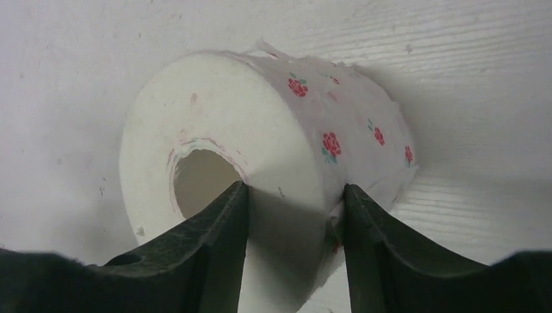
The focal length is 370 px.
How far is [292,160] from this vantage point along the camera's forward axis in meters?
0.125

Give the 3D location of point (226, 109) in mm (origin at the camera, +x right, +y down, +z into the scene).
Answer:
(-18, -17, 136)

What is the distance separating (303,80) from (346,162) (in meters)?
0.035

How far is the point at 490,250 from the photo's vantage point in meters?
0.208

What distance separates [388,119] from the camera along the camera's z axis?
192 mm

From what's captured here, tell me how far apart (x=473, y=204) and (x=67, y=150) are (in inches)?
16.71

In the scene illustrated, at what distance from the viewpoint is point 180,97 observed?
147 mm

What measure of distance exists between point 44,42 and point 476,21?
0.448m

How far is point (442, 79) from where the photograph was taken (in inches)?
8.16

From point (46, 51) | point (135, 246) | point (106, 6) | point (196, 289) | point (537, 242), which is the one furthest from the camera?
point (46, 51)

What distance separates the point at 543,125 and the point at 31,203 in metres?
0.570

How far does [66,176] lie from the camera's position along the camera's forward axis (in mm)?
450

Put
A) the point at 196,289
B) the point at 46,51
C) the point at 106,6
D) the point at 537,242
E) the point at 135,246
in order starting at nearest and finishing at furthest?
the point at 196,289
the point at 537,242
the point at 106,6
the point at 135,246
the point at 46,51

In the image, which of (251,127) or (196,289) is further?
(251,127)

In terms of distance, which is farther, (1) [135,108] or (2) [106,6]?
(2) [106,6]

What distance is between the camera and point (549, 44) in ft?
0.577

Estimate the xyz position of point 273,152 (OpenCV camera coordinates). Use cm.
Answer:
(-0.1, -0.1, 12.9)

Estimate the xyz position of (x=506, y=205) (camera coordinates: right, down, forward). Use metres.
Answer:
(0.130, 0.028, 0.199)

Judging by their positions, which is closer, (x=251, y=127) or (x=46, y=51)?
(x=251, y=127)

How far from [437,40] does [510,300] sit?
0.202m

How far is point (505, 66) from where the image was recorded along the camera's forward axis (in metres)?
0.188

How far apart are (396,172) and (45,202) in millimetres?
463

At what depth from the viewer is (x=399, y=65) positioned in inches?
8.65
